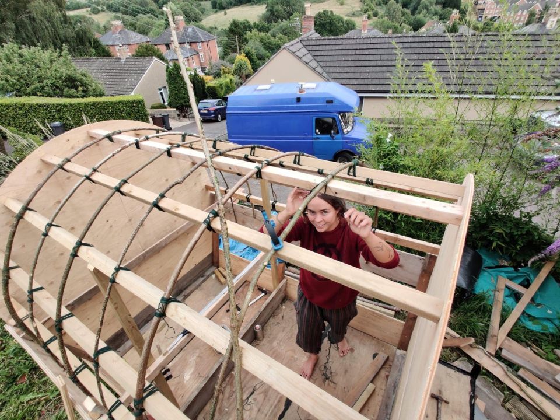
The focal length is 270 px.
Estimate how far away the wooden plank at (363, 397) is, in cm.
253.3
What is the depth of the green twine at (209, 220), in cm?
168.1
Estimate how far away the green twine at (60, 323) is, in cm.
211.9
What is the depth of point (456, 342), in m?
3.30
